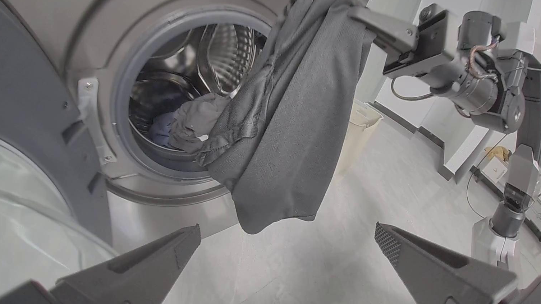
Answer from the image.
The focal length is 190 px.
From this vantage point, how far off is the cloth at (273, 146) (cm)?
approximately 18.0cm

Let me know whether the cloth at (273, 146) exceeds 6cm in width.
yes

